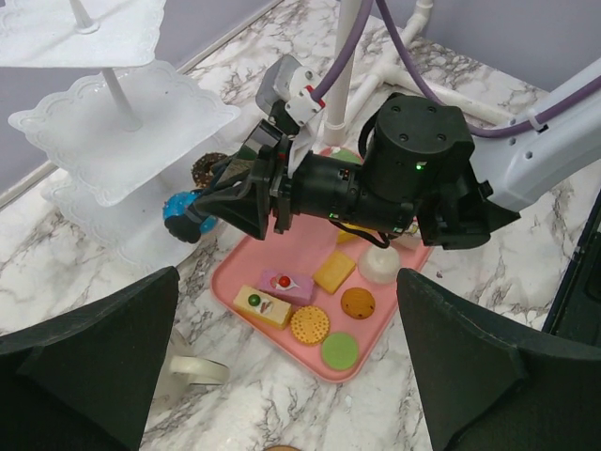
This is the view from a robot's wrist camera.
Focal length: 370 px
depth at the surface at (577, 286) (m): 0.489
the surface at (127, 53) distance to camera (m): 0.315
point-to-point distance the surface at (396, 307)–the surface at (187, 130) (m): 0.343
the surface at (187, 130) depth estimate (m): 0.445
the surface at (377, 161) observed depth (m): 0.276
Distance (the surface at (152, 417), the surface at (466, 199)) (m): 0.401
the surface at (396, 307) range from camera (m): 0.473
